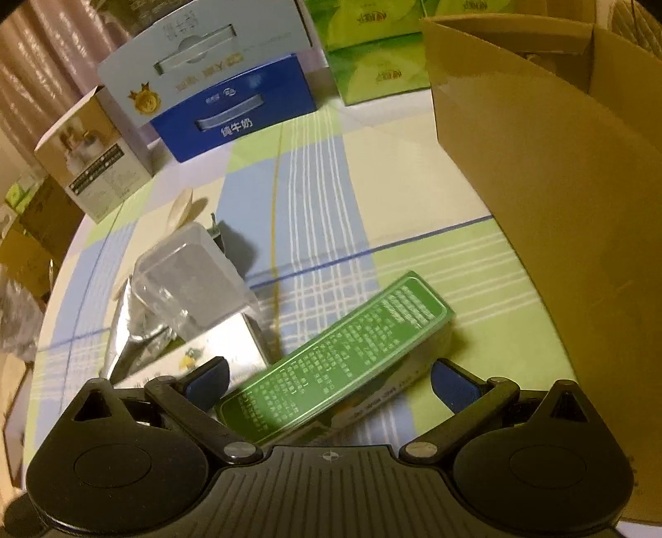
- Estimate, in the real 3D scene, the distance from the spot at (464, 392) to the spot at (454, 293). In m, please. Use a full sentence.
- Going straight from the spot at (464, 392) to the spot at (454, 293) covers 0.097 m.
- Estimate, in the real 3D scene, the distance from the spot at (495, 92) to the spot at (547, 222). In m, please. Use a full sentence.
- Going straight from the spot at (495, 92) to the spot at (547, 222) covers 0.075 m.
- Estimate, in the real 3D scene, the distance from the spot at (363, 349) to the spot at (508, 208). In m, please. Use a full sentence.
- Going straight from the spot at (363, 349) to the spot at (508, 208) covers 0.132 m.
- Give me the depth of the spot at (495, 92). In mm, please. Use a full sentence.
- From where the picture was taken, the spot at (495, 92) is about 124 mm away.
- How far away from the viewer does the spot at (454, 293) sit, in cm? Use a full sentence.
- The camera sees the spot at (454, 293) at a depth of 18.3 cm.
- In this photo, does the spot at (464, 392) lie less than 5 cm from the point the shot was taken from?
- no
